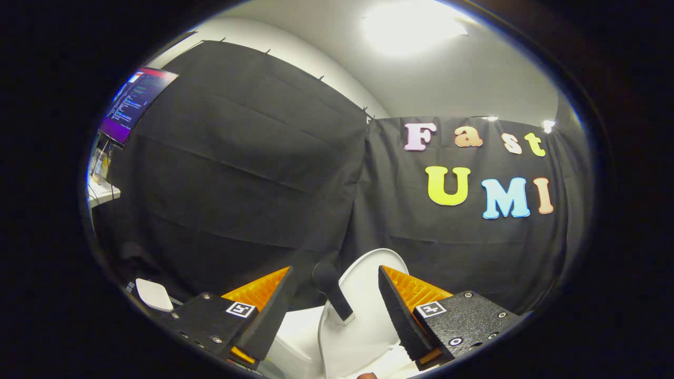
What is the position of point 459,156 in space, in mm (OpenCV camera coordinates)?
(794, -309, 940)

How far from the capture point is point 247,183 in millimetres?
636

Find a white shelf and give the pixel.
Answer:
(102, 196)

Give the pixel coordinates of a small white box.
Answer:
(153, 295)

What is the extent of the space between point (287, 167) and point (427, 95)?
7.715 ft

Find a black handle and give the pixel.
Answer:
(333, 292)

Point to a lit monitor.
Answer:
(136, 102)

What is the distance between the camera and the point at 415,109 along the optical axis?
2203mm

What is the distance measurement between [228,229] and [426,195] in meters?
1.029

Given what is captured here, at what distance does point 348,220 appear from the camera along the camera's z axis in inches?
36.39

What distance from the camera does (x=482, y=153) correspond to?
850 millimetres

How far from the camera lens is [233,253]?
1.825 ft

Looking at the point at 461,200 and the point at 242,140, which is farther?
the point at 461,200

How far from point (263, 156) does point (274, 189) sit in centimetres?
18.2

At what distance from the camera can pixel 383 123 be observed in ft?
4.175

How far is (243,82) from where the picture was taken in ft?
1.933

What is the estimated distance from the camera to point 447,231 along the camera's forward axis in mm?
797

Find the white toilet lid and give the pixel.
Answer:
(368, 300)

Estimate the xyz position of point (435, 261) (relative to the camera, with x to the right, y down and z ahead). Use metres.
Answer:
(0.495, 0.398, 0.757)

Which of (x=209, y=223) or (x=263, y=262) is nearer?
(x=209, y=223)

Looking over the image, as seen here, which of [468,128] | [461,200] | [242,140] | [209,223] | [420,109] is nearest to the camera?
[209,223]

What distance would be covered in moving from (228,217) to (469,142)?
1510 millimetres
